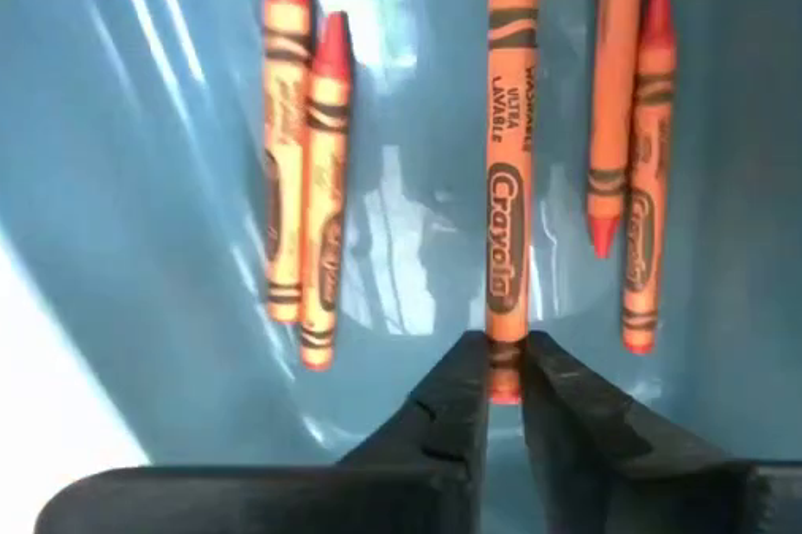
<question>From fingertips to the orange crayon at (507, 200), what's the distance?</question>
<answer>My estimate: 36 millimeters.</answer>
